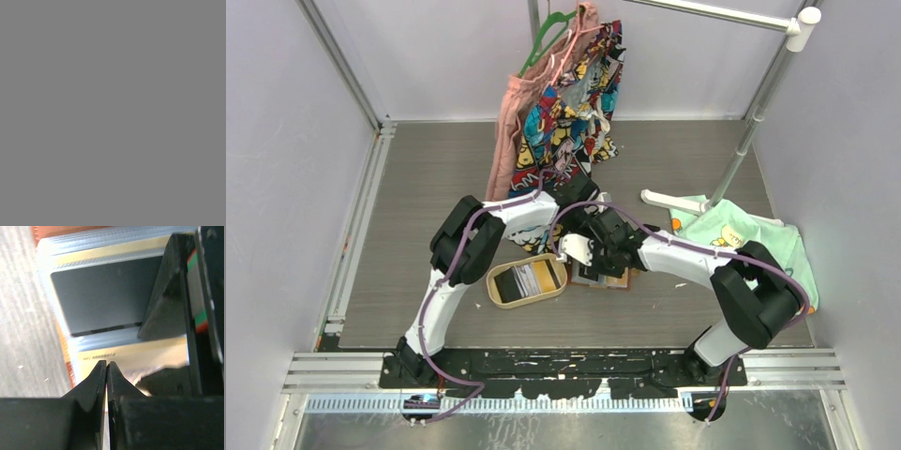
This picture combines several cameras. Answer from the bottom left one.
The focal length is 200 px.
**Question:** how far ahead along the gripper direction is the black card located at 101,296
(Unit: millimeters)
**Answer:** 19 millimetres.

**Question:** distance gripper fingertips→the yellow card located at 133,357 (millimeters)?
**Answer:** 22 millimetres.

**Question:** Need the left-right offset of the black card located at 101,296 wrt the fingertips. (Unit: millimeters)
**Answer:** Left 2 millimetres.

